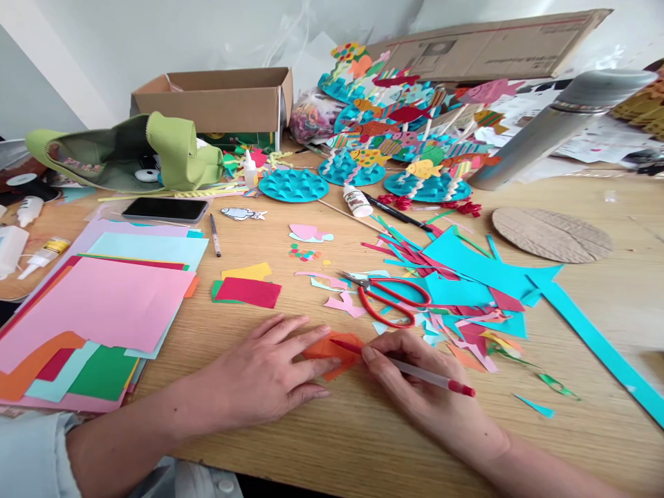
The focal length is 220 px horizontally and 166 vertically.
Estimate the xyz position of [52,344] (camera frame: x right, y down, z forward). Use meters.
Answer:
(-0.342, 0.164, 0.173)

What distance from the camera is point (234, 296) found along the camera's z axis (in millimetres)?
283

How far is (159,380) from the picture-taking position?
0.652 ft

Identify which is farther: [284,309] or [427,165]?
[427,165]

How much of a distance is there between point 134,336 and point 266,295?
0.18m

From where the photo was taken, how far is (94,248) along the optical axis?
0.27 metres

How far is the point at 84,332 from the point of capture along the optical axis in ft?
0.63

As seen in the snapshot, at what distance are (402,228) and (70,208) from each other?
70.8 centimetres

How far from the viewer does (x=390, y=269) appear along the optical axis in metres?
0.37

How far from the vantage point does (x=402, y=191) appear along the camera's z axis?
1.627 feet

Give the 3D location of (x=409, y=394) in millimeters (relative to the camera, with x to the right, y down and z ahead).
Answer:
(57, 157, 209)

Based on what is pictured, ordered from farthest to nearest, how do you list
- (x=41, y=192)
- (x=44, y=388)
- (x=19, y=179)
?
1. (x=41, y=192)
2. (x=19, y=179)
3. (x=44, y=388)

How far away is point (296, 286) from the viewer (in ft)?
1.03

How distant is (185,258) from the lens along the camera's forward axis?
292 mm

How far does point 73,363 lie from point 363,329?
1.180 ft

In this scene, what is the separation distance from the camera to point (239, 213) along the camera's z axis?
38.9 centimetres

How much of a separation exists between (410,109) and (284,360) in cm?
59.5

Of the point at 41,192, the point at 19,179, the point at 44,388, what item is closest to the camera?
the point at 44,388

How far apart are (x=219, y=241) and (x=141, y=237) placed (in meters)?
0.14

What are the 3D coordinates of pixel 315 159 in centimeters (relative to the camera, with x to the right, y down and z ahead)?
(-4.5, -30.4, 57.4)

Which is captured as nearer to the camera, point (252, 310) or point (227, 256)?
point (252, 310)

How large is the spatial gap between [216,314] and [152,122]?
340mm
